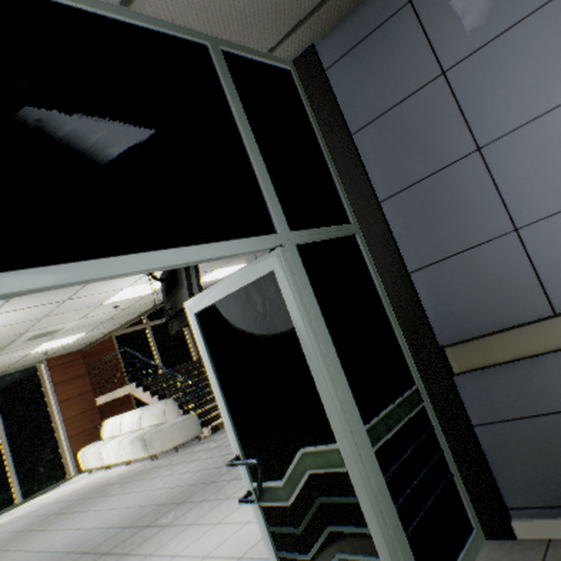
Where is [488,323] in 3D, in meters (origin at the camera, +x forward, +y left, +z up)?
(2.50, -1.19, -0.24)

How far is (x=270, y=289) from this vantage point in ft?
8.10

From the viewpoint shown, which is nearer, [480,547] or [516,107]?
[516,107]

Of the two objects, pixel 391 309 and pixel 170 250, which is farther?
pixel 391 309

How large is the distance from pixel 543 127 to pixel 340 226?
1.26m

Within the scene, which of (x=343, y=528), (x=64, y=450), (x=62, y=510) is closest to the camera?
(x=343, y=528)

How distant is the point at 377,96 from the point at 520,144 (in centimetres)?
94

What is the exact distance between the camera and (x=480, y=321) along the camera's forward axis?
8.31 ft

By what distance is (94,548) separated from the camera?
615 cm

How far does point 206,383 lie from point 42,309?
5924 mm

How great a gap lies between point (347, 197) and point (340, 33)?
1067 millimetres

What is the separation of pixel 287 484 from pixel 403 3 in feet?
9.32

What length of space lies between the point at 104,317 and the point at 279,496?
8976 mm

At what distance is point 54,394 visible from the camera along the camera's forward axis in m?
14.0

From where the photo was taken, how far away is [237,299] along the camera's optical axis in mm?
2704

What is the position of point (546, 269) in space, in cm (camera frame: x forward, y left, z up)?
(223, -139, 6)

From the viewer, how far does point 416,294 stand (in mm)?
2759

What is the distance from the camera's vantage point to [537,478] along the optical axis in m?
2.49

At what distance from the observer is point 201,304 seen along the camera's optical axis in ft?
9.70

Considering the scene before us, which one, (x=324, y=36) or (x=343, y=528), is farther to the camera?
(x=324, y=36)

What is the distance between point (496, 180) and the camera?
7.60 feet

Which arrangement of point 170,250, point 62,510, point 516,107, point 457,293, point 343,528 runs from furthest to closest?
1. point 62,510
2. point 457,293
3. point 343,528
4. point 516,107
5. point 170,250

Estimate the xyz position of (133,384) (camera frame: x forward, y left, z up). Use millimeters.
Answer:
(13115, 3788, -2672)
